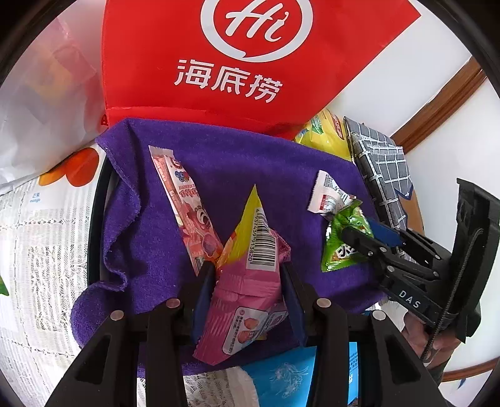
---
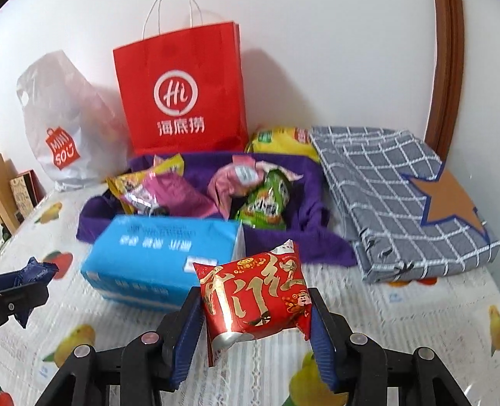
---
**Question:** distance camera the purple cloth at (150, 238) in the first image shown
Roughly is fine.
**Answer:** roughly 144 mm

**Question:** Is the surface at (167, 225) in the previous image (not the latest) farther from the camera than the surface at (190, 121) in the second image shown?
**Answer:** no

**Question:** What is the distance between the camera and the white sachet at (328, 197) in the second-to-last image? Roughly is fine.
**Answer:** roughly 223 mm

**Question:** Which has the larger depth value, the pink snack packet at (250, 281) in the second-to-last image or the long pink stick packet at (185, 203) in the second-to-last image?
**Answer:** the long pink stick packet

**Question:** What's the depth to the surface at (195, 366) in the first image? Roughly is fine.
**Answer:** roughly 92 mm

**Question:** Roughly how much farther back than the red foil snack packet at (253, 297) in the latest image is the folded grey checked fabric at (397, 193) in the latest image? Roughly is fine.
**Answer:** roughly 223 mm

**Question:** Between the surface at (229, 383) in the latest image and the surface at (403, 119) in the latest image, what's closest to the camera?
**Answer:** the surface at (229, 383) in the latest image

